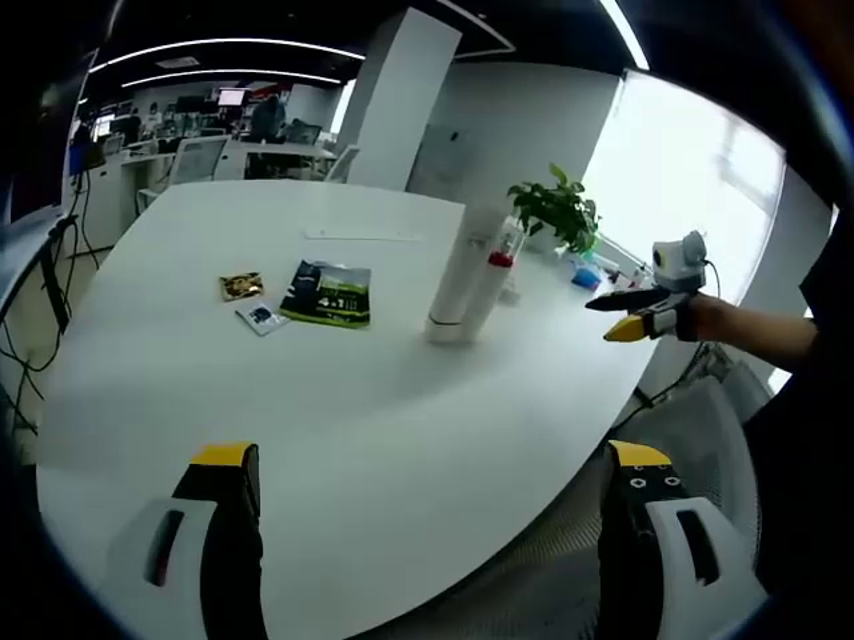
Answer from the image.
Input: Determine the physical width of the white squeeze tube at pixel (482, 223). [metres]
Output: about 0.038 metres
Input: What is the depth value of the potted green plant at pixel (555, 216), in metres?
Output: about 0.938 metres
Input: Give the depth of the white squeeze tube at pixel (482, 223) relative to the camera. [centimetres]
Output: about 28.4 centimetres
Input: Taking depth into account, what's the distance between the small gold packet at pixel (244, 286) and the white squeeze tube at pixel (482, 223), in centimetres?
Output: about 31.9 centimetres
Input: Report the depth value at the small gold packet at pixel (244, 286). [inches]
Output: about 12.8 inches
